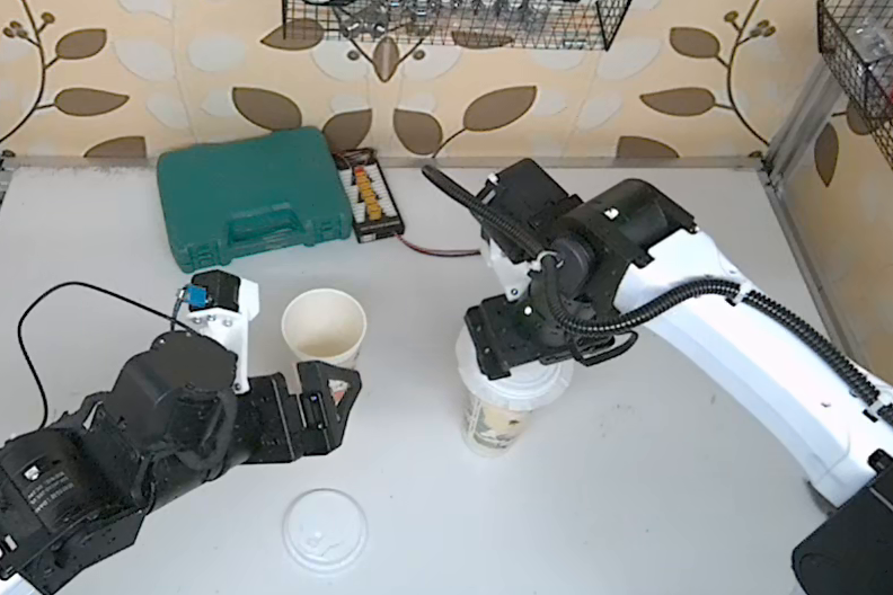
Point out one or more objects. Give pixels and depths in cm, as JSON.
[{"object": "black screwdriver bit box", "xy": [362, 162], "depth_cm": 122.5}, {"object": "clear plastic lid", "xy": [325, 530], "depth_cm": 87.7}]
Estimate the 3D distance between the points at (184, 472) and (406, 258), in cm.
64.2
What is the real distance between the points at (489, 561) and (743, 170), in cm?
73.0
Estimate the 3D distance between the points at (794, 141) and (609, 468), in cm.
59.1
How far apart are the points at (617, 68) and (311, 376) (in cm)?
75.9
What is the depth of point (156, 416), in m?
0.490
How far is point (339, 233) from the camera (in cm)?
112.4
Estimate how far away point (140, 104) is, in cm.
120.1
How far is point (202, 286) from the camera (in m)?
0.624
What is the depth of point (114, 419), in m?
0.508
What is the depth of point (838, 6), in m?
0.871
